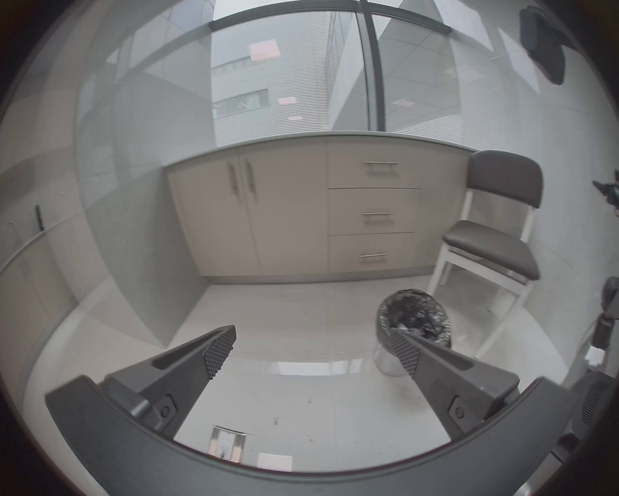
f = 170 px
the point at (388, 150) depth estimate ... 59.9 centimetres
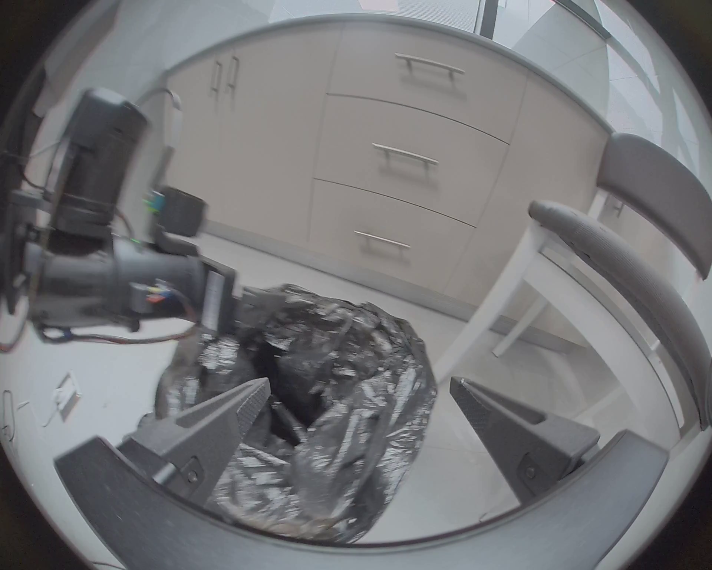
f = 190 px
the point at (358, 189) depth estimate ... 46.7 centimetres
